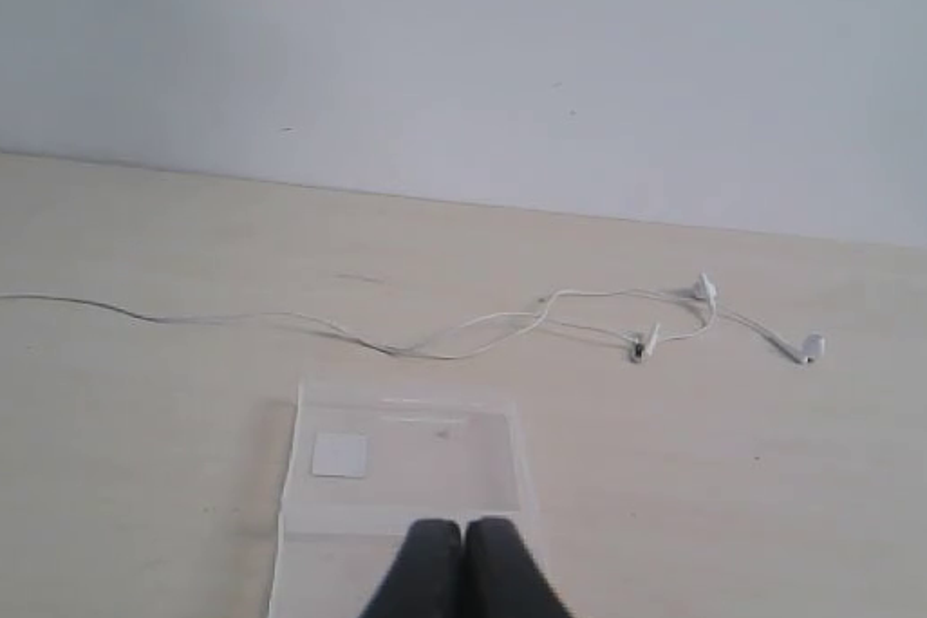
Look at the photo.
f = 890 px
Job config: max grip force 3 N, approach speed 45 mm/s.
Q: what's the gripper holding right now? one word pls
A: Nothing
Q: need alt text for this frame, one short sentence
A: White wired earphones and an open clear plastic case on a pale wood-look surface, seen above dark gripper tips.
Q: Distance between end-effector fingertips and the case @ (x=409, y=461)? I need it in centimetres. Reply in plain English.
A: From the end effector fingertips to the case @ (x=409, y=461) it is 31.2 centimeters.
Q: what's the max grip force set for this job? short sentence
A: The max grip force is set to 3 N.
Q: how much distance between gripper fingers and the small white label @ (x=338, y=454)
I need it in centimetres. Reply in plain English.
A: Straight-line range from the fingertips to the small white label @ (x=338, y=454): 31.6 centimeters.
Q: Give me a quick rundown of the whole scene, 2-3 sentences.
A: A pale wood-look surface meets a plain light wall at the back. White wired earphones are stretched across it, with the cable running off the left edge and the earbuds on the right. In front of them is an open clear plastic case with a small white square in it, and the dark gripper tips show at the bottom edge.
